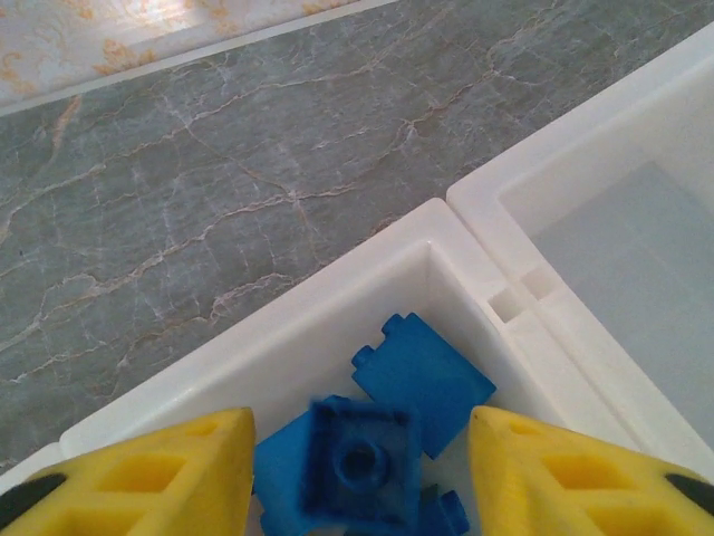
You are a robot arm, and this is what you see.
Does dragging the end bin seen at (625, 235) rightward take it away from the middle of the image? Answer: yes
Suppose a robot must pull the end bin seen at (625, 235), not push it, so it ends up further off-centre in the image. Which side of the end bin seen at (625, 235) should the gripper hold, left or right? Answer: right
